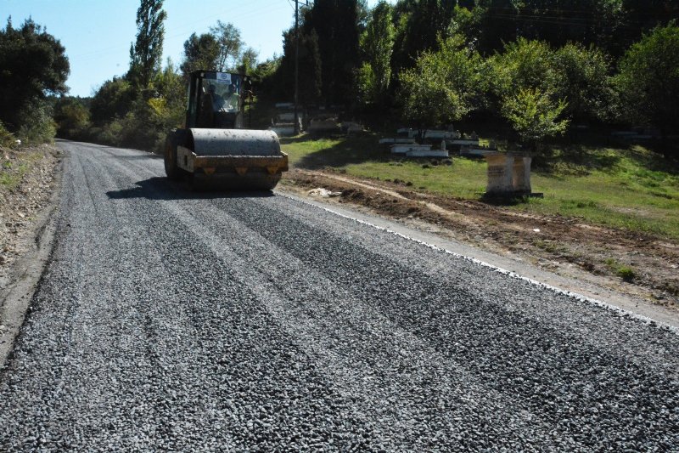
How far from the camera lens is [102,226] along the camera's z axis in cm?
884

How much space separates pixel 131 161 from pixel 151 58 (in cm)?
4200

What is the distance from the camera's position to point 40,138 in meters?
29.4

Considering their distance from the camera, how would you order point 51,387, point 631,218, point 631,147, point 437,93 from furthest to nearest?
point 631,147
point 437,93
point 631,218
point 51,387

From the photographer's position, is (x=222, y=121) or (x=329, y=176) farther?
(x=329, y=176)

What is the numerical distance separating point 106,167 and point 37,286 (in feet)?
43.1

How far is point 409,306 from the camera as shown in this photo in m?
5.43

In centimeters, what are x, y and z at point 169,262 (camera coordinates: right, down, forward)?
(-202, 42, 687)

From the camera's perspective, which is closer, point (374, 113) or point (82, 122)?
point (374, 113)

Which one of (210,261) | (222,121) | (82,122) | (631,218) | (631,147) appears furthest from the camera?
(82,122)

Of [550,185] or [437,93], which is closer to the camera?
[550,185]

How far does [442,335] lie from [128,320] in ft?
8.80

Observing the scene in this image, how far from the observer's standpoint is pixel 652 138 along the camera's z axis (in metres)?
39.4

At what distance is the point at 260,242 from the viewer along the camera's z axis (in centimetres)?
794

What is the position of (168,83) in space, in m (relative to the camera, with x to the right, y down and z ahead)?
(-14.68, -12.24, 49.56)

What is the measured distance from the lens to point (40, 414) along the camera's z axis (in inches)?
137

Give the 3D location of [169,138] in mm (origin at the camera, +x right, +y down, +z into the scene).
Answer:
(-4508, -2316, 15297)

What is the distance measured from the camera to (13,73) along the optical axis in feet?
92.4

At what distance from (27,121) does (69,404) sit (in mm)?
29562

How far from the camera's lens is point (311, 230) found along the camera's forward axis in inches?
348

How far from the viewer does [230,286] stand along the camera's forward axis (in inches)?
234

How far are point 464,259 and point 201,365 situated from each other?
4146 mm

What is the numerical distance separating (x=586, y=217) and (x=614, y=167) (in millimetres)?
19528
